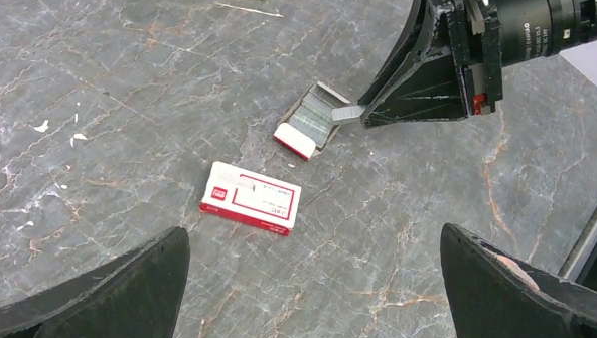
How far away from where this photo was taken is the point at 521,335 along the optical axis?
0.289ft

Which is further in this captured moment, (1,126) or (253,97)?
(253,97)

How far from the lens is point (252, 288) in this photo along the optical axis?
297 mm

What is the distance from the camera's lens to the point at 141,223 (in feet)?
0.981

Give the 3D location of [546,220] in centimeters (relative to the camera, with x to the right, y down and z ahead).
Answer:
(24.3, 5.1, 41.3)

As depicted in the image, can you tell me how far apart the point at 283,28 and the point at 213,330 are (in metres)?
0.305

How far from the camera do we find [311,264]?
1.044 feet

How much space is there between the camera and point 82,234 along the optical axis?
11.20 inches

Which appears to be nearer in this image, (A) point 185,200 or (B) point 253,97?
(A) point 185,200

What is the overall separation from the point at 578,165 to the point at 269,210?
375mm

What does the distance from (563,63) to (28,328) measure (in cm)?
68.3

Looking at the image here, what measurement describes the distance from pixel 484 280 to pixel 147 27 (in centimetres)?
37.5

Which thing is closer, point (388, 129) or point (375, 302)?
point (375, 302)

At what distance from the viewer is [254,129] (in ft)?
1.214

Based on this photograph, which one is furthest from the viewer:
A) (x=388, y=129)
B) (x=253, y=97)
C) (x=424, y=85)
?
(x=388, y=129)

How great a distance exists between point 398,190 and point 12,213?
0.285 meters

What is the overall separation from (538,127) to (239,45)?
0.348 meters

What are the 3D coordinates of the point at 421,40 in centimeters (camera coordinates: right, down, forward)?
(8.0, -8.3, 28.2)

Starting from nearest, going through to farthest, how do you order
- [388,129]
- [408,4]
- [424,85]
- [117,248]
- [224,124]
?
[117,248], [424,85], [224,124], [388,129], [408,4]

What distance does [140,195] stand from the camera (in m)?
0.310

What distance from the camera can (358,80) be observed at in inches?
17.40

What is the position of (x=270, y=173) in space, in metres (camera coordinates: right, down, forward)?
(-0.022, 0.004, 0.351)

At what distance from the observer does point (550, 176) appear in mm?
450
